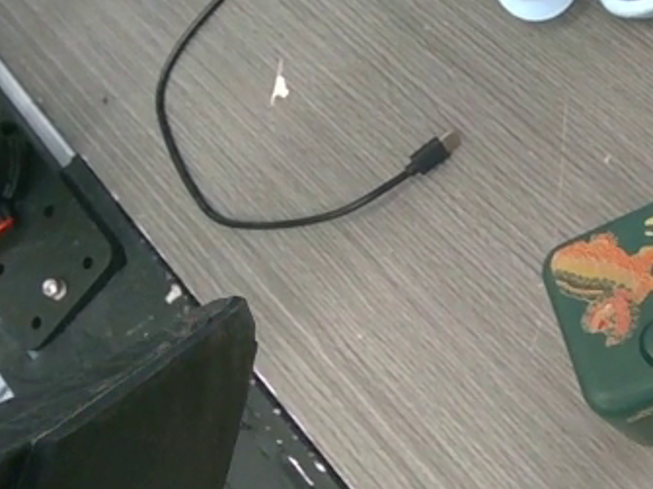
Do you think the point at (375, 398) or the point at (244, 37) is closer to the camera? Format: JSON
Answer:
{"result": "point at (375, 398)"}
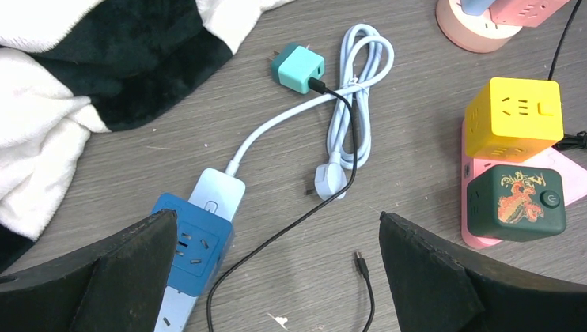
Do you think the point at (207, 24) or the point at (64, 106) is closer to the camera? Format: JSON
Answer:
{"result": "point at (64, 106)"}
